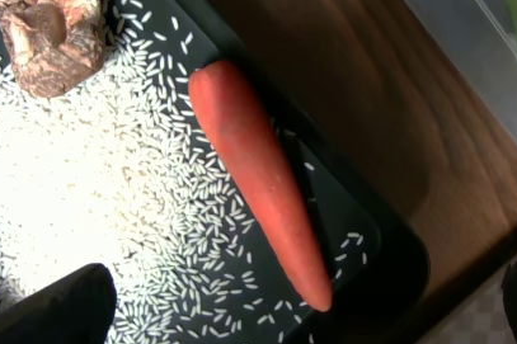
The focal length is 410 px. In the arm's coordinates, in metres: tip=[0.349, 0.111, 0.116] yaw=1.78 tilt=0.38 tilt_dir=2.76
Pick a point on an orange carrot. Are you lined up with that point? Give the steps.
Orange carrot: at (229, 112)
Where the gripper would land: (262, 179)
Error right in the picture ~ -0.015 m
Error up in the picture ~ 0.031 m
Picture right, in the arm's axes = (cos(yaw), sin(yaw)) = (cos(1.78), sin(1.78)) = (-0.208, 0.978)
Picture up, in the arm's axes = (-sin(yaw), cos(yaw)) = (-0.978, -0.208)
Move = error right * picture right + error up * picture up = -0.015 * (-0.208, 0.978) + 0.031 * (-0.978, -0.208) = (-0.027, -0.021) m
New position = tip + move = (0.349, 0.111) + (-0.027, -0.021) = (0.322, 0.090) m
Distance to move = sqrt((-0.027)**2 + (-0.021)**2) = 0.034 m
Lined up (within 0.02 m)? 0.034 >= 0.02, so no
